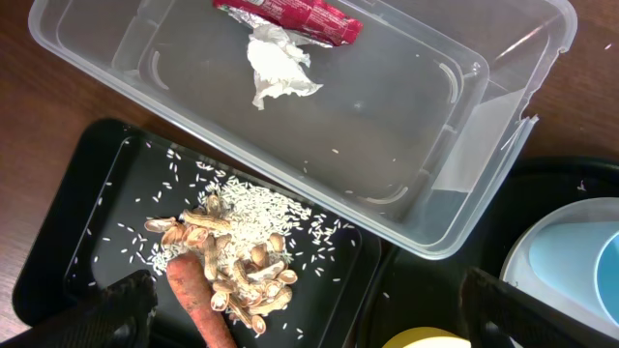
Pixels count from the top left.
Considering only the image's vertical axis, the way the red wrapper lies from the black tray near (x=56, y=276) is up.
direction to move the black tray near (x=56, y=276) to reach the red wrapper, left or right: right
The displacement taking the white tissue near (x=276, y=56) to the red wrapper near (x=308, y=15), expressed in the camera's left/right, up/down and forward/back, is 26 mm right, 52 mm up and 36 mm forward.
